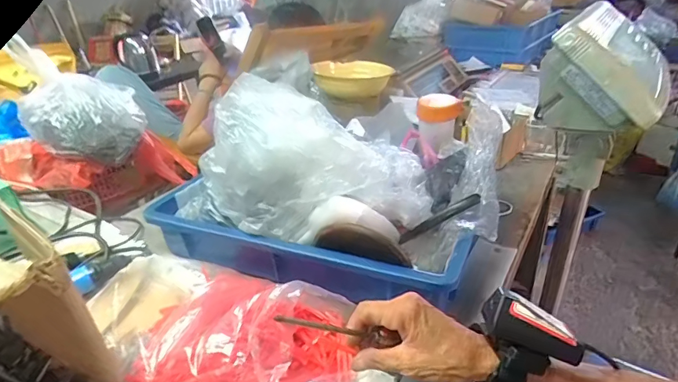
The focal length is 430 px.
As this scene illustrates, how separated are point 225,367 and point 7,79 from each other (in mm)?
1002

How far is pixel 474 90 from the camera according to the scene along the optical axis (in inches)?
44.58

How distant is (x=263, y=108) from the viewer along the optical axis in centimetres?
47.6

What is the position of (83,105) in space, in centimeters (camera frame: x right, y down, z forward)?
(-50.5, -16.9, 84.6)

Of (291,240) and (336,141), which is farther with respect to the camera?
(291,240)

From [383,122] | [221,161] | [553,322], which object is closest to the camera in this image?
[553,322]

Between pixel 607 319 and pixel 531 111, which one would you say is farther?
pixel 607 319

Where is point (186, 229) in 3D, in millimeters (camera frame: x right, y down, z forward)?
(-198, 50, 560)

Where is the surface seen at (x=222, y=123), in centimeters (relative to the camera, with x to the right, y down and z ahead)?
(-13.1, -7.7, 48.4)

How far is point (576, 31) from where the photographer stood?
1.670 feet

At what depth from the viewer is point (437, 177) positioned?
612 mm

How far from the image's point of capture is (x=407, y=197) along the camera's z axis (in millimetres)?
529

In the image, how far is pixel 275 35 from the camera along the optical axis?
3.111 feet

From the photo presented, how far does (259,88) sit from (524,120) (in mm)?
591

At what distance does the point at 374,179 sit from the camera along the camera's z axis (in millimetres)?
425

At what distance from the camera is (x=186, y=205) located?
2.071 feet

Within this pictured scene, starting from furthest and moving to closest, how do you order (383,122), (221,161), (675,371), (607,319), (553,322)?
1. (607,319)
2. (675,371)
3. (383,122)
4. (221,161)
5. (553,322)

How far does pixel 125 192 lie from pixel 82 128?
0.614 feet

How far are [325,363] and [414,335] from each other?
12.4cm

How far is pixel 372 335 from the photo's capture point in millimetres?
366

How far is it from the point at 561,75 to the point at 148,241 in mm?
638

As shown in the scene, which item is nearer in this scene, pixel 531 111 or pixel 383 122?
pixel 383 122

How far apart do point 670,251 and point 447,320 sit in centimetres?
161.0
